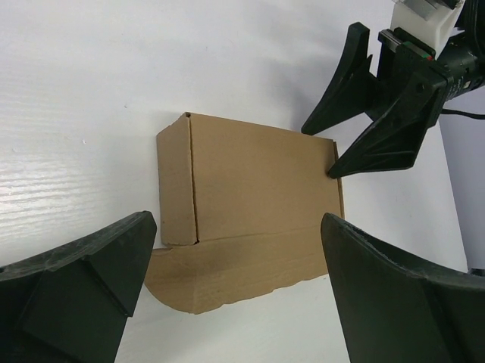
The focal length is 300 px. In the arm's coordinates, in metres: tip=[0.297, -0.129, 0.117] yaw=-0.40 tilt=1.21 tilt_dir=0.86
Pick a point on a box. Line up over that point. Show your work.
Box: at (248, 192)
Where the gripper would land: (149, 225)
Offset right in the picture ≈ 0.055 m
Offset up in the picture ≈ 0.026 m
Picture right, in the arm's axes = (cos(yaw), sin(yaw)) = (cos(-0.40), sin(-0.40)) = (0.921, -0.389)
Picture up, in the arm's axes = (-sin(yaw), cos(yaw)) = (0.389, 0.921)
Move = offset right × picture right + offset up × picture up = 0.055 × (0.921, -0.389) + 0.026 × (0.389, 0.921) = (0.061, 0.003) m
Goal = tip + move = (0.297, -0.129) + (0.061, 0.003) = (0.358, -0.126) m
Length of the move = √(0.061² + 0.003²) = 0.061 m
Lined up already (within 0.02 m)? 0.061 ≥ 0.02, so no
